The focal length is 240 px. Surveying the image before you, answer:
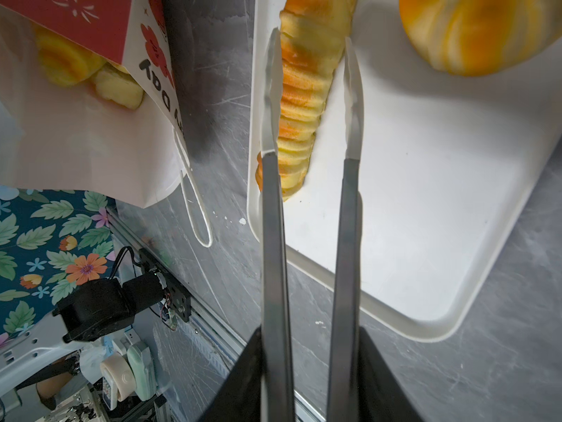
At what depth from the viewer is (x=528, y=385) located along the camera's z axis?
0.472 ft

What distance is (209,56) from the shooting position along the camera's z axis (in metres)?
0.28

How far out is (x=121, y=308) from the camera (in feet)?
1.49

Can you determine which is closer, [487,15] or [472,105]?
[487,15]

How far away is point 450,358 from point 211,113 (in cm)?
33.8

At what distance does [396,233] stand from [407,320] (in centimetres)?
7.2

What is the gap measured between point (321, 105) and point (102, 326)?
0.48 m

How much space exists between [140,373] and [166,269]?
1.393 feet

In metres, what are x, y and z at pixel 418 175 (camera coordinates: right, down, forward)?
(0.098, -0.023, 0.156)

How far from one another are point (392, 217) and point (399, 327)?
3.40 inches

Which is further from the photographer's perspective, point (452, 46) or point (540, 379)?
point (540, 379)

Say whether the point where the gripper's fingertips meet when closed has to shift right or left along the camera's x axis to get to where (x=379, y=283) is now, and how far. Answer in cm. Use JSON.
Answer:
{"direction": "right", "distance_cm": 7.6}

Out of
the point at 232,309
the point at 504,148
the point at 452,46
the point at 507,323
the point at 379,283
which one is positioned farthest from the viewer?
the point at 232,309

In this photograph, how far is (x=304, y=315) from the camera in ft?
0.92

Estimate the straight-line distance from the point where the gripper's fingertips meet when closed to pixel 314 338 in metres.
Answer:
0.21

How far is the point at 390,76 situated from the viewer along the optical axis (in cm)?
15.3

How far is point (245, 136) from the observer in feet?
0.89

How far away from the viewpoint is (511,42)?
86 mm

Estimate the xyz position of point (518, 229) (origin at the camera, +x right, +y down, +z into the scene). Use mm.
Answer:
(145, 11, 128)

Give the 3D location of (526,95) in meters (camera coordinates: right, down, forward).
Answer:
(0.131, -0.058, 0.109)

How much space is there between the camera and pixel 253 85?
229 millimetres

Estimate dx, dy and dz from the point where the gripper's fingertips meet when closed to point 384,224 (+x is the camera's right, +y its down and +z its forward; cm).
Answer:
(7.3, -3.8, 8.7)

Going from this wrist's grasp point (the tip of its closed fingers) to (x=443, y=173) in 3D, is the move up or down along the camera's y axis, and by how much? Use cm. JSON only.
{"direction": "up", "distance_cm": 7.1}

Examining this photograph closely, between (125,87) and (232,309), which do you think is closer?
(125,87)

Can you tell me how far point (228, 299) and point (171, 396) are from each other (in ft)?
1.81

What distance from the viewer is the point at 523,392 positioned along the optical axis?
0.482 feet

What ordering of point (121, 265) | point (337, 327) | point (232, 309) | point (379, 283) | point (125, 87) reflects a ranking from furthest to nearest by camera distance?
point (121, 265) → point (232, 309) → point (125, 87) → point (379, 283) → point (337, 327)
